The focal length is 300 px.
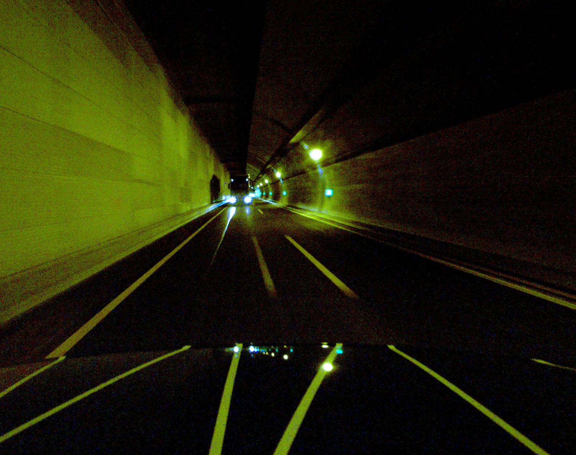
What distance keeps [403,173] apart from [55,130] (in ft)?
33.6

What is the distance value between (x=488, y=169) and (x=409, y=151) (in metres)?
2.96

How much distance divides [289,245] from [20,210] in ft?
22.2

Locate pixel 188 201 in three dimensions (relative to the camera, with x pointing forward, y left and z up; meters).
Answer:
(19.93, 7.09, 1.81)

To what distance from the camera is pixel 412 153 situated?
9.93 m

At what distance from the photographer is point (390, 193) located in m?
11.8

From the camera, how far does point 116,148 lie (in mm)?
8247

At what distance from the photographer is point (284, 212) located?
2271 centimetres

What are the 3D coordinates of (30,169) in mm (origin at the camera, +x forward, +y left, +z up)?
(4637, 4713, 1035)

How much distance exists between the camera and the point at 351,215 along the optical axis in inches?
599

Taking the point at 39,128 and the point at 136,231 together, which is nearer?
the point at 39,128

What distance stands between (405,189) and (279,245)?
15.9 feet

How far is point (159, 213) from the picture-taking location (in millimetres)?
12876

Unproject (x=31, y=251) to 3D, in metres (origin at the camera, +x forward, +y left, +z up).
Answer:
(4.74, 4.63, -0.47)

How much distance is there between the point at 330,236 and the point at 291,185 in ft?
77.3

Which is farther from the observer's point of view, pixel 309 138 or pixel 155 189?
pixel 309 138

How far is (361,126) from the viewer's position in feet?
39.0

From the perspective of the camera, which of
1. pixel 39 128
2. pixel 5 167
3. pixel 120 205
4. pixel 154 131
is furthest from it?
pixel 154 131

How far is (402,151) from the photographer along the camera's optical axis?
1038 cm

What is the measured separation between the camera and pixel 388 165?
11.6 m

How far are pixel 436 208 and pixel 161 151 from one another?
38.0 ft

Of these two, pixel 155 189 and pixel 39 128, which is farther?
pixel 155 189

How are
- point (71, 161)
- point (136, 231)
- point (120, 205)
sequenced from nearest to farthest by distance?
point (71, 161)
point (120, 205)
point (136, 231)
